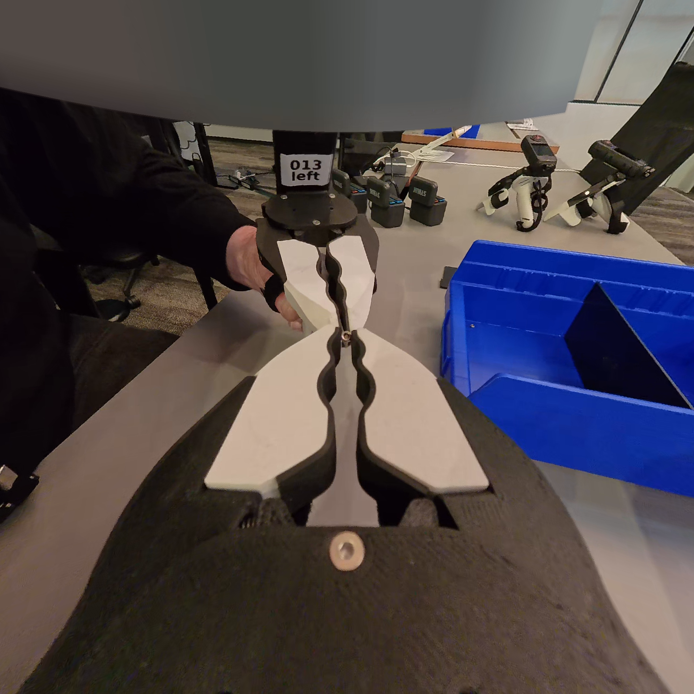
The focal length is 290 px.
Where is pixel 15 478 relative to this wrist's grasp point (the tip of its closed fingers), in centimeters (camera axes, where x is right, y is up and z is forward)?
(-22.7, -9.7, 5.5)

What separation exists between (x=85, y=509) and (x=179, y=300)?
159.4 centimetres

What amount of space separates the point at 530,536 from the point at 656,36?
5651 mm

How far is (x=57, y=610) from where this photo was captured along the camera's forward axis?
0.168m

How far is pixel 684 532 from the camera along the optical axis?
208 mm

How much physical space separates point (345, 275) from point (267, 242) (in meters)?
0.064

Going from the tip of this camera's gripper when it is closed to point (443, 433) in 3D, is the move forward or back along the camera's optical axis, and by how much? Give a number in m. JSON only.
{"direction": "back", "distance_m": 0.068}

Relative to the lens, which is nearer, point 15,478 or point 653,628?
point 653,628

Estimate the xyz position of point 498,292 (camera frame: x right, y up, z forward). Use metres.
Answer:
(0.183, 0.066, 0.352)

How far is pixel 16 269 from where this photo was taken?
0.233 metres

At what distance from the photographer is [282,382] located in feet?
0.306

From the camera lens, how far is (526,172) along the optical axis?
2.085 ft

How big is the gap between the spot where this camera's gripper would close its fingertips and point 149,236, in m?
0.320

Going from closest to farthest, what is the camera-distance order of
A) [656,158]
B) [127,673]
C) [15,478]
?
[127,673], [15,478], [656,158]

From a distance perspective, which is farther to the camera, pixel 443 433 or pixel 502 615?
pixel 443 433

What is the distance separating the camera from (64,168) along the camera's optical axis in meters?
0.280

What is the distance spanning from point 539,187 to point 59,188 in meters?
0.836

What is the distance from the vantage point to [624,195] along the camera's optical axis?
0.814 metres

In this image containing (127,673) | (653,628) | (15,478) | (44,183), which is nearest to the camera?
(127,673)

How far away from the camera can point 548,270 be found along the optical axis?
0.327 metres

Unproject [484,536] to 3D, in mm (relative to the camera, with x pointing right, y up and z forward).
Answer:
(26, -36, 56)

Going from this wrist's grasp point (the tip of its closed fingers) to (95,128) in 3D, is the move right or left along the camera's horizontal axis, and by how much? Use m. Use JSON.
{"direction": "left", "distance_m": 0.246}

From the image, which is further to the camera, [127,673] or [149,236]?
[149,236]

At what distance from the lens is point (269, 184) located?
323.8 cm

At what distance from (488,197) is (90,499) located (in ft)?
2.880

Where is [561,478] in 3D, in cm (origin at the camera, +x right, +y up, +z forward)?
(17.3, -10.6, 23.5)

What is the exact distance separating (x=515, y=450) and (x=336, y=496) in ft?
0.585
